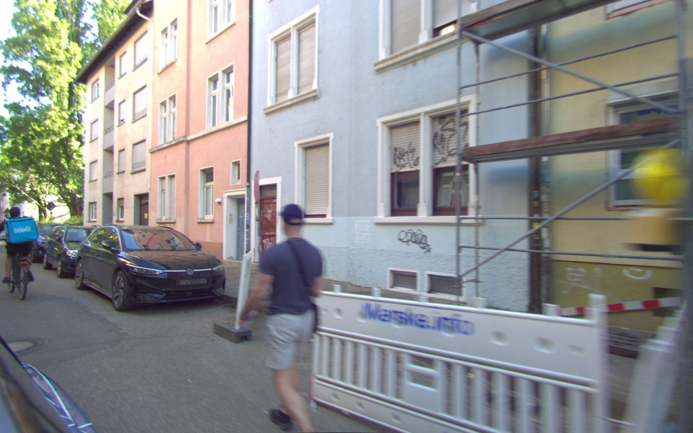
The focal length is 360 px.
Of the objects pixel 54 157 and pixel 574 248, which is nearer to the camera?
pixel 574 248

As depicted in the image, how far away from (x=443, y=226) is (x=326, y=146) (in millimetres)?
4084

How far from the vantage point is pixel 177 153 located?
49.8 feet

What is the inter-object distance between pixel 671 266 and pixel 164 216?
17.2 meters

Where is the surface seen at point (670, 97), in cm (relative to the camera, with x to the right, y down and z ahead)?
(415, -145, 454)

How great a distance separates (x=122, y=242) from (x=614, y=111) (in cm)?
858

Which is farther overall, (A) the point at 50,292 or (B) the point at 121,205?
(B) the point at 121,205

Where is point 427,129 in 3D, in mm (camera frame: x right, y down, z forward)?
(1696, -1626, 7050)

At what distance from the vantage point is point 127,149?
20.2m

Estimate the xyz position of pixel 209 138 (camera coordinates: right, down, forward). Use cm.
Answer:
(-491, -279, 1347)

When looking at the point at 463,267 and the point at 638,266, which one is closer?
the point at 638,266

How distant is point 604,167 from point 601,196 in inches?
16.0

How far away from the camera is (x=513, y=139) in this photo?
512cm

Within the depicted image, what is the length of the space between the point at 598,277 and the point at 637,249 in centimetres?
130

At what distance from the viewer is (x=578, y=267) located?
5.43m

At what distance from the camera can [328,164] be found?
9.42 metres

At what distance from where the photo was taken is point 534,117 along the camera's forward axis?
581 centimetres

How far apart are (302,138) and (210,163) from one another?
5.22 metres

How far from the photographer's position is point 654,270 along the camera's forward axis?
4.80 metres

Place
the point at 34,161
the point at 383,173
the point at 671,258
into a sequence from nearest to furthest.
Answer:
1. the point at 671,258
2. the point at 383,173
3. the point at 34,161

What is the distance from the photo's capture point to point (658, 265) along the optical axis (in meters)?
4.79

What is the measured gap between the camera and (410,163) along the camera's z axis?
24.5 ft

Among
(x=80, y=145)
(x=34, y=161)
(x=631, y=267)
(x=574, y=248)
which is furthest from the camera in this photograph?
(x=34, y=161)
